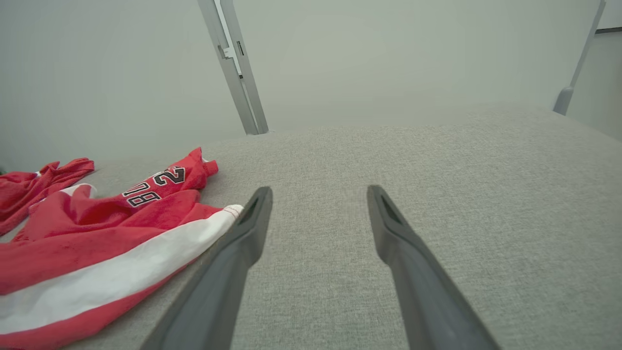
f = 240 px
Please report the distance between the lens and point <293, 20>. No need to be exact. Spell it out.
Five hundred ninety-three millimetres.
Along the viewing direction, how far away is point <345, 183>? No need to be exact. Spell it out.
Two hundred sixty-four millimetres.
Give the depth of point <482, 97> relative to the camera. No need to be exact. Spell it out.
Six hundred ninety-five millimetres.
Quick one: depth of point <441, 328>? No need to be exact. Spell it out.
Fifty-five millimetres.
the depth at point <44, 207>? No need to be exact. Spell it out.
Two hundred thirty-seven millimetres.
For this image, is point <299, 210> less than 550 millimetres away from the camera?
Yes.
